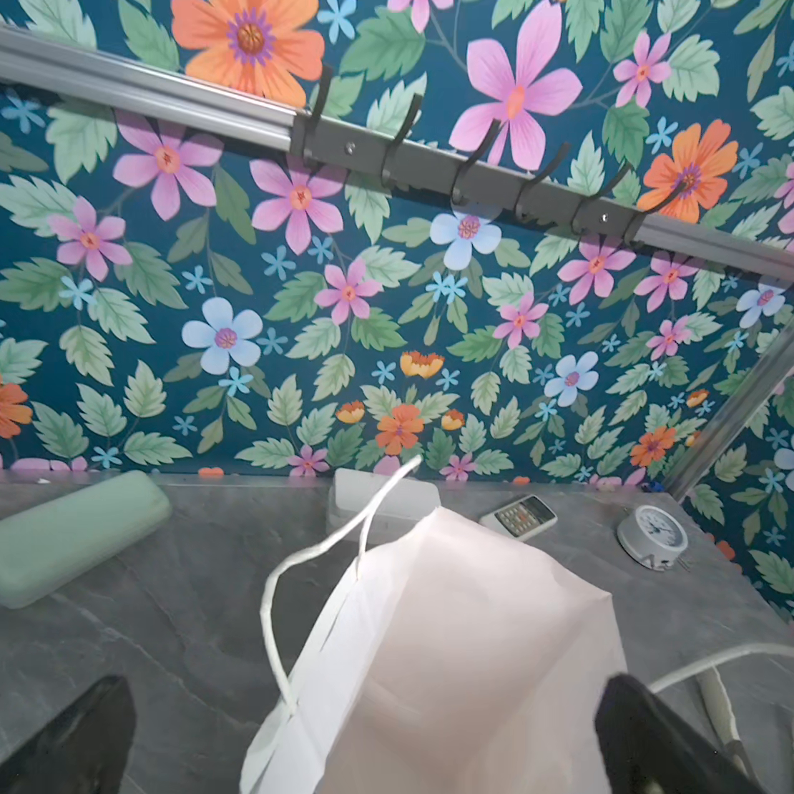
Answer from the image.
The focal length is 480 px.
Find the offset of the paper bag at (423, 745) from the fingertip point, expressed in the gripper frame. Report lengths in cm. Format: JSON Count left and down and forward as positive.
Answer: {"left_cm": -5.1, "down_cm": 33.2, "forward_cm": 20.0}
